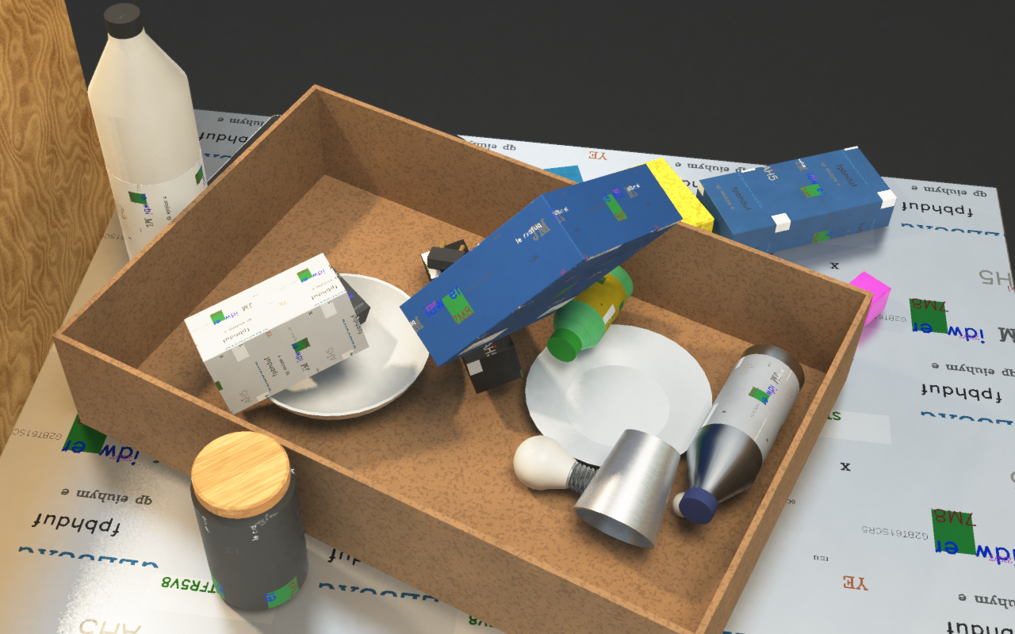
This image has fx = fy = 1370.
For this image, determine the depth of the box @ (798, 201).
4.7 feet from the camera.
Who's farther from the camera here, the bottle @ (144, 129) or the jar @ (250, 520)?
The bottle sits farther back.
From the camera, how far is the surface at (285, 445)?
Depth: 3.6 feet.
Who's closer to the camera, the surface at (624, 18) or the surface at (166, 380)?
The surface at (166, 380) is nearer.
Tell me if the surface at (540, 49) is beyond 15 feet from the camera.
No.
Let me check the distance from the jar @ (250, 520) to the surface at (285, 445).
Looks like 0.3 feet.
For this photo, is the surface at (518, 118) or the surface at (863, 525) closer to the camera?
The surface at (863, 525) is nearer.
